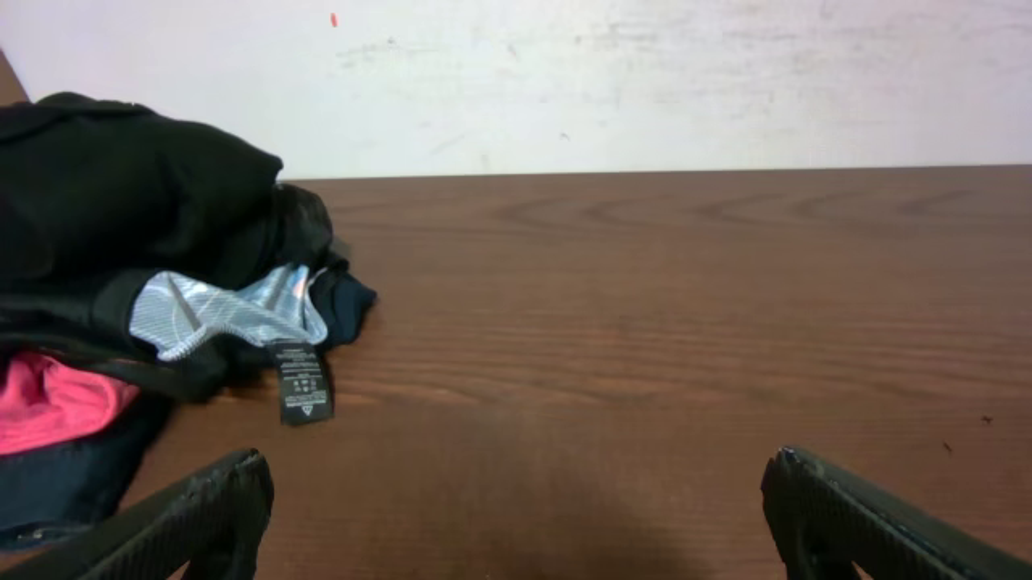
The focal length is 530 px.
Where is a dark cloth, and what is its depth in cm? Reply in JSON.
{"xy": [66, 480], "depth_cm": 25.0}
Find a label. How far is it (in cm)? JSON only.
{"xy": [307, 401], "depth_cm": 29.9}
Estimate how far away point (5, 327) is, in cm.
25.5
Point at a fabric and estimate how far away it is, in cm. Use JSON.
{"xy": [187, 311], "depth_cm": 27.9}
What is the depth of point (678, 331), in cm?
36.7
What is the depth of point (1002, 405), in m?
0.30
